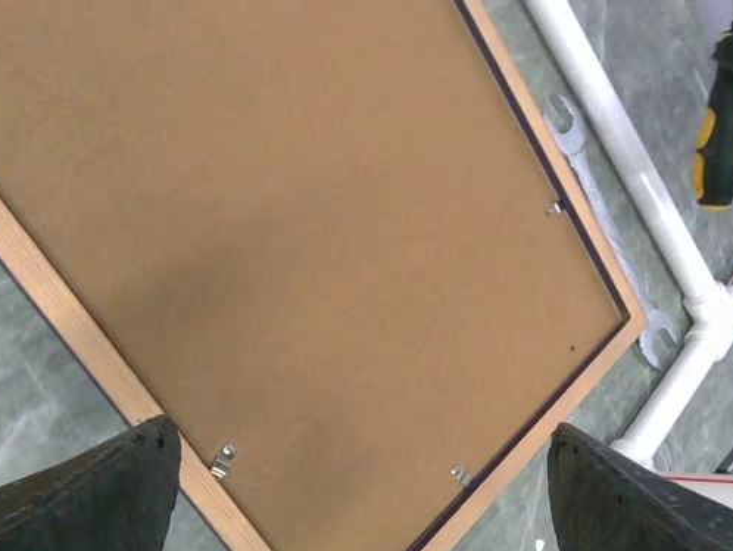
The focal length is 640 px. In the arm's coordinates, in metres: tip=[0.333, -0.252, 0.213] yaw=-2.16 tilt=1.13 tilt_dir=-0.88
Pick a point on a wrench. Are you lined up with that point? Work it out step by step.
Wrench: pixel (661, 330)
Going straight down, the gripper lands at: (177, 444)
Gap right in the picture ≈ 0.377 m
Gap up in the picture ≈ 0.099 m
Picture right, in the arm's axes = (cos(yaw), sin(yaw)) = (cos(-2.16), sin(-2.16)) = (-0.556, -0.831)
Picture up, in the arm's axes = (-sin(yaw), cos(yaw)) = (0.831, -0.556)
Move = gap right · picture right + gap up · picture up = 0.377 · (-0.556, -0.831) + 0.099 · (0.831, -0.556) = (-0.127, -0.368) m
Goal = tip + move = (0.333, -0.252) + (-0.127, -0.368) = (0.206, -0.620) m
Length of the move = √((-0.127)² + (-0.368)²) = 0.389 m
Lined up (within 0.02 m)? 0.389 ≥ 0.02, so no
